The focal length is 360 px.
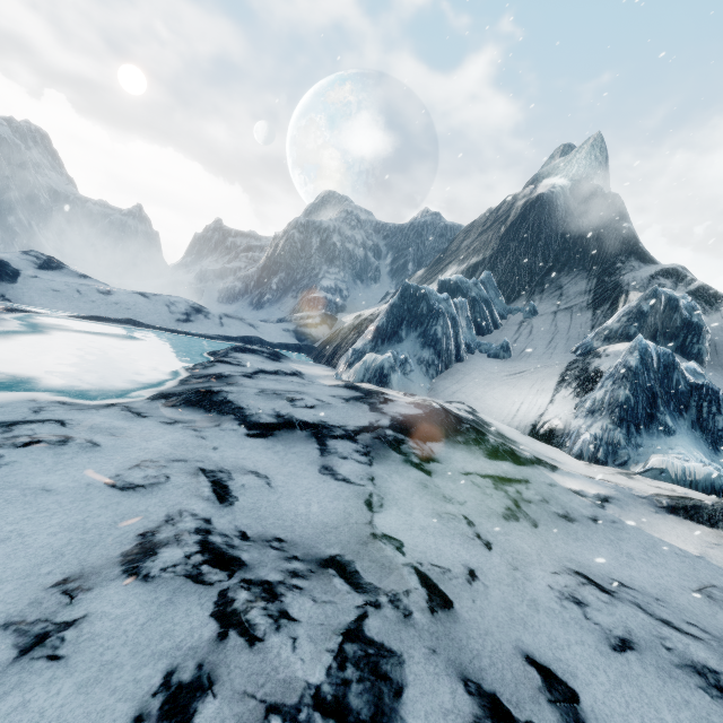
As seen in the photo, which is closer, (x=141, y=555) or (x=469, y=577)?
(x=141, y=555)

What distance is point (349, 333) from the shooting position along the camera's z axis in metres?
28.4

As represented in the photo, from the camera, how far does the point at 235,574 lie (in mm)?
3863

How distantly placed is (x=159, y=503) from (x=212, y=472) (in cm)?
137

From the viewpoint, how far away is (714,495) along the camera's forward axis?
37.6 feet

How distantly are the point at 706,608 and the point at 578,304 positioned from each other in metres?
30.7

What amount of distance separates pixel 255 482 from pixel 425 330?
20.0m

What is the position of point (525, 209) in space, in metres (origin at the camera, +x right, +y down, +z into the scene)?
(18.56, -17.15, 40.81)

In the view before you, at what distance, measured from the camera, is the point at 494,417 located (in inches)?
732

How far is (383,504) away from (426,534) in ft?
3.30

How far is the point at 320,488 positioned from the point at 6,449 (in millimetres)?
5073

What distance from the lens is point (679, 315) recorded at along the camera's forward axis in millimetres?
23141

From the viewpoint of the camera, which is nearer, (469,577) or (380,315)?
(469,577)

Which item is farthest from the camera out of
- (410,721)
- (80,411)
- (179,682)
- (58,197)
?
(58,197)

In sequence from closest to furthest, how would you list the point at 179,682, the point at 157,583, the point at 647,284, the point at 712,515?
the point at 179,682, the point at 157,583, the point at 712,515, the point at 647,284

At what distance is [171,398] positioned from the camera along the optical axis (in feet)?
36.2

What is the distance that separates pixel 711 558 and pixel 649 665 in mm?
5137

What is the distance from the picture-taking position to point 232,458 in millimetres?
7531

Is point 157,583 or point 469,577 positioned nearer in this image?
point 157,583

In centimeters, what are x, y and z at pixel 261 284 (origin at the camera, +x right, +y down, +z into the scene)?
(-1843, -1426, 6662)

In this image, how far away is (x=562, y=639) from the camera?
4.48 meters

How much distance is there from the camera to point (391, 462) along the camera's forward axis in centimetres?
881

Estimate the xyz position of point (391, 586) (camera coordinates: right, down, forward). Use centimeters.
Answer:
(36, 272, 437)
